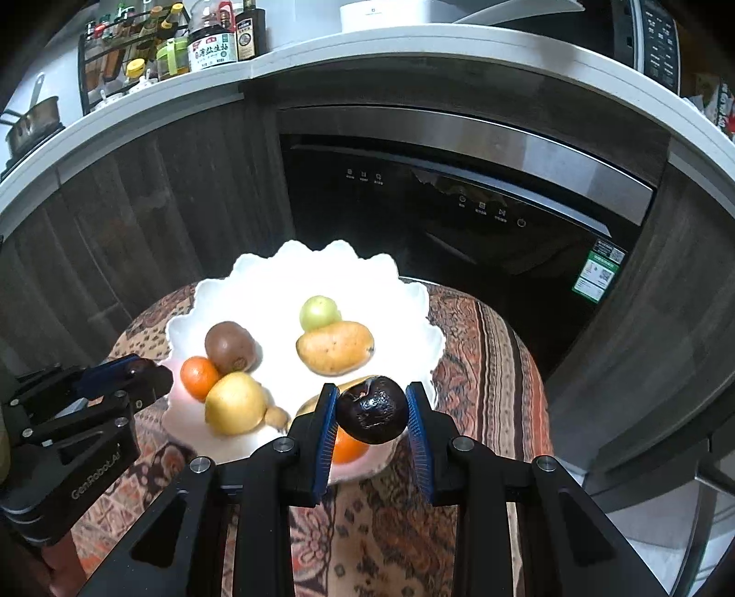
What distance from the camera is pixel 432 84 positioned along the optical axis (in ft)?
0.815

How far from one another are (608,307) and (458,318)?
8.68 inches

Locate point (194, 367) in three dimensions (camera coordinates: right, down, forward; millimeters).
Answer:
(-170, 49, 232)

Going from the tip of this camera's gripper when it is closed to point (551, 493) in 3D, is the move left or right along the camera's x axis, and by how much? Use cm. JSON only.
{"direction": "right", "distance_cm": 4.4}

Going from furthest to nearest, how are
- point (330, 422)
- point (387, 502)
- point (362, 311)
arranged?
point (362, 311) → point (387, 502) → point (330, 422)

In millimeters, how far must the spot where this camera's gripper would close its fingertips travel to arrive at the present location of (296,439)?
55

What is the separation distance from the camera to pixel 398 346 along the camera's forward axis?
0.928 feet

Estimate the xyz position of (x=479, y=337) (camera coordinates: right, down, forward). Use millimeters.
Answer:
(129, 25, 319)

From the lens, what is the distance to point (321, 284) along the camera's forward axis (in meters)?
0.342

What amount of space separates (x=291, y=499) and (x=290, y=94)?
0.534 meters

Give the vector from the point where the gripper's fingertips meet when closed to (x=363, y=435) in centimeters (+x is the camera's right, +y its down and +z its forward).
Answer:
(-0.4, 1.1, -2.3)

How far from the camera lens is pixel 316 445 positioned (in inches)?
3.07

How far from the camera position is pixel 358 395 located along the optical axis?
109mm

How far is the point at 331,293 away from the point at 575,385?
43.8 cm

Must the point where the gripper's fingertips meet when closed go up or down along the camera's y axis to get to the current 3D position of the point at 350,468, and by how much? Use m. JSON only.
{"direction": "down", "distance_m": 0.073}

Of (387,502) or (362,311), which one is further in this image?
(362,311)

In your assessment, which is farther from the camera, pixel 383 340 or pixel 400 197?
pixel 400 197

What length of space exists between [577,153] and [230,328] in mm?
415

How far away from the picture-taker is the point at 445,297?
1.200ft

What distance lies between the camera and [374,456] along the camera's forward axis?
18.5 centimetres

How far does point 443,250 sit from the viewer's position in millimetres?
417

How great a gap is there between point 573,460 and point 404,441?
619mm

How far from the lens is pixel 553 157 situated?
226 millimetres

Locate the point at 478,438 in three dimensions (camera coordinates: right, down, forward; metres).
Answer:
(0.102, 0.116, 0.239)

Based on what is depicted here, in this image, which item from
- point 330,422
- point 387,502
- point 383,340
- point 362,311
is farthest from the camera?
point 362,311

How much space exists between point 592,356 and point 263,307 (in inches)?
19.00

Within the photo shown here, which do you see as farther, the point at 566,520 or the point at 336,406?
the point at 336,406
